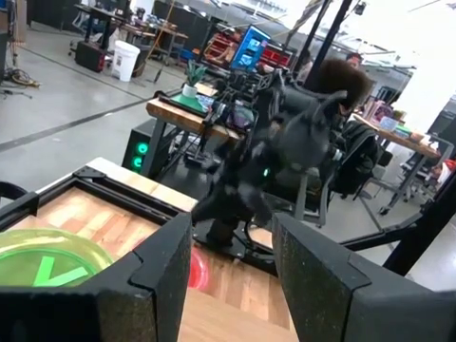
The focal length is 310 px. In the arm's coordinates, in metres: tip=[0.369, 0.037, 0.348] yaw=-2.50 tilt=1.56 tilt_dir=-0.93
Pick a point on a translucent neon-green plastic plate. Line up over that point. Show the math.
Translucent neon-green plastic plate: pixel (23, 256)
Spot straight below the gripper: below the picture
Gap right in the picture ≈ -0.146 m
Gap up in the picture ≈ 0.169 m
Picture right, in the arm's axes = (cos(yaw), sin(yaw)) = (cos(-2.50), sin(-2.50)) = (-0.801, -0.598)
Picture up, in the arm's axes = (-sin(yaw), cos(yaw)) = (0.598, -0.801)
Move = gap right * picture right + gap up * picture up = -0.146 * (-0.801, -0.598) + 0.169 * (0.598, -0.801) = (0.218, -0.048) m
New position = tip + move = (0.369, 0.037) + (0.218, -0.048) = (0.587, -0.011) m
Length of the move = sqrt(0.218^2 + (-0.048)^2) = 0.223 m
Already lined up (within 0.02 m)? 0.223 >= 0.02, so no
